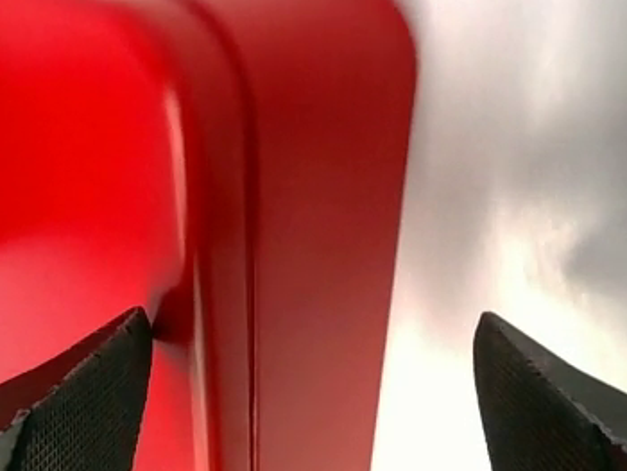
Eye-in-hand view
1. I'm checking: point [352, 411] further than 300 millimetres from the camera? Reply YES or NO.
NO
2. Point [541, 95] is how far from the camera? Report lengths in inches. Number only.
5.6
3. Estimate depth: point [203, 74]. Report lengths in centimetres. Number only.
12.1
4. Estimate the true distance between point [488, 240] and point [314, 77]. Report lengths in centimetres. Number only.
5.8
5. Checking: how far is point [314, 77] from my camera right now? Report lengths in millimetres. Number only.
137
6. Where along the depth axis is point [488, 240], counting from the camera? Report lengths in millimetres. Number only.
162
